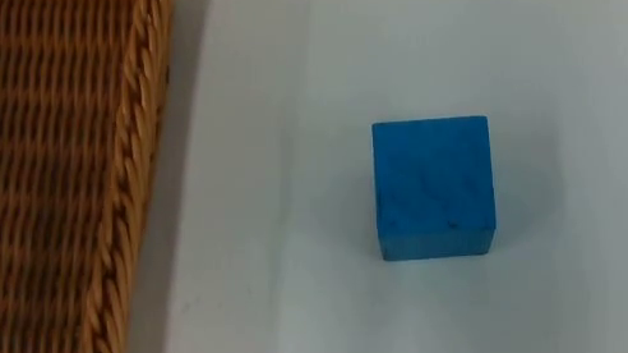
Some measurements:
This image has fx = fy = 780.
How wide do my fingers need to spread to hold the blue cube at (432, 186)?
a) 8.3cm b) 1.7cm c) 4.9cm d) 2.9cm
c
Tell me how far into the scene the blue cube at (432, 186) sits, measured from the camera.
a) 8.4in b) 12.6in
b
